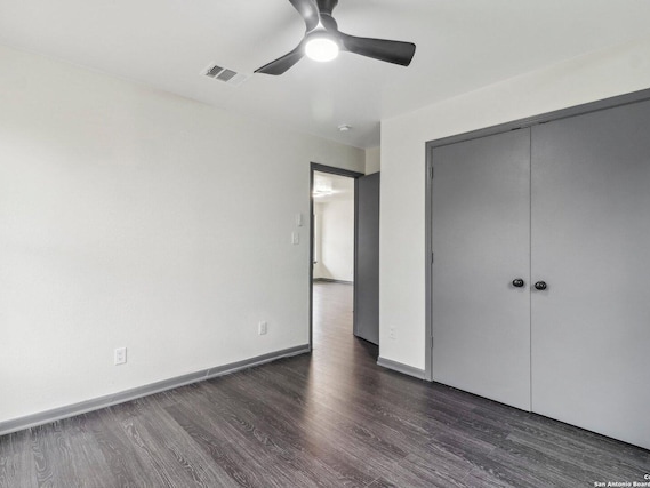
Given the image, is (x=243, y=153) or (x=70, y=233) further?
(x=243, y=153)

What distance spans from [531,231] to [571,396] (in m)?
1.14

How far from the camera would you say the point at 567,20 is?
191 centimetres

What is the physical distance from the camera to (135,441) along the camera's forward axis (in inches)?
84.0

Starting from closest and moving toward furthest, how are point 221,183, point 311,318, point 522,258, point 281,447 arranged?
point 281,447 → point 522,258 → point 221,183 → point 311,318

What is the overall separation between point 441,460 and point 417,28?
249 centimetres

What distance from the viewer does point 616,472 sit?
1.84 meters

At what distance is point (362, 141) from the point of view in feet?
13.7

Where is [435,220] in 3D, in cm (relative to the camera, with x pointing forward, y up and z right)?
(304, 21, 98)

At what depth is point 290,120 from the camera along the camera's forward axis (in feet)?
11.5

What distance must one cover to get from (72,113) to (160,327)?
5.60 feet

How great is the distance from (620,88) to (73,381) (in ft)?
13.5

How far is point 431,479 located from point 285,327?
7.15 feet

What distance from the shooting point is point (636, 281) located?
2065mm

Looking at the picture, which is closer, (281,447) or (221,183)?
(281,447)

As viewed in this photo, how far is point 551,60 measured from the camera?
91.5 inches

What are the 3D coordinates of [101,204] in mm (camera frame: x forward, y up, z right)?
(2542, 294, -1648)

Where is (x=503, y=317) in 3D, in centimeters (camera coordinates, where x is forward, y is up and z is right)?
(263, -56, 137)

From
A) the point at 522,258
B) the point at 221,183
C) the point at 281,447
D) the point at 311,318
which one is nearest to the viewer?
the point at 281,447

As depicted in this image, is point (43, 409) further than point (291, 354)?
No

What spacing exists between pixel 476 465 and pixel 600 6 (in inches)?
100

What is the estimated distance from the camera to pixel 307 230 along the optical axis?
3898 millimetres

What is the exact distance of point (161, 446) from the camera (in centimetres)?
209
